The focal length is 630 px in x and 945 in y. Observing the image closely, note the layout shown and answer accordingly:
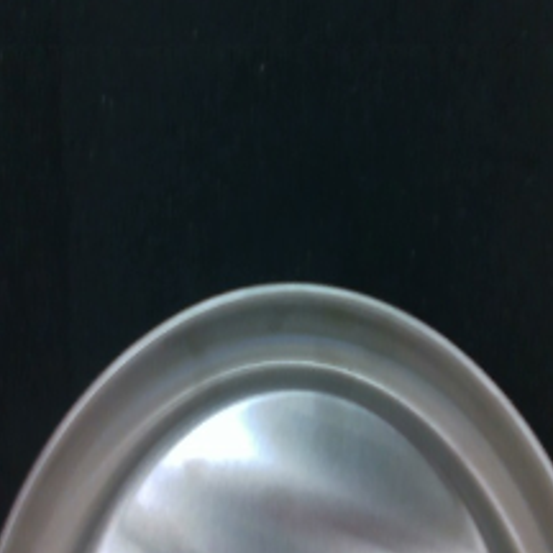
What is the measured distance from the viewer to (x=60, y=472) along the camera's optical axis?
165mm

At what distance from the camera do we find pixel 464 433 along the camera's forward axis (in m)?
0.171

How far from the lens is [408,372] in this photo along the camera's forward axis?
0.170 m

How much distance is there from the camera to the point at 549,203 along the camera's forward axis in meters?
0.182

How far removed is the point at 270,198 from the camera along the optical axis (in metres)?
0.180

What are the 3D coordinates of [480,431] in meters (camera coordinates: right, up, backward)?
(0.055, -0.028, -0.171)

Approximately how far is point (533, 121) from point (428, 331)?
0.179 ft

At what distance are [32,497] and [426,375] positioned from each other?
10.5 cm

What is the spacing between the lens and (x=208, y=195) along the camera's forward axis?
18.0 centimetres

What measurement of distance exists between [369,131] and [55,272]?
0.093 m

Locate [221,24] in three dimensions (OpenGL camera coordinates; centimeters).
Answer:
(-1.6, 4.9, -18.3)

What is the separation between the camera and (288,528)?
170mm

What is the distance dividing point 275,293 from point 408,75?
60 mm

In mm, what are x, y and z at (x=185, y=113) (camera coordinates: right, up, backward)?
(-26, 31, -181)

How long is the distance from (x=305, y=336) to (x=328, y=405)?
0.58 inches

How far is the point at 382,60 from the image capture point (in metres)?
0.183

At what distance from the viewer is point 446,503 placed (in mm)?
171

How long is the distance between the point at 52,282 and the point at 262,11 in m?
0.079
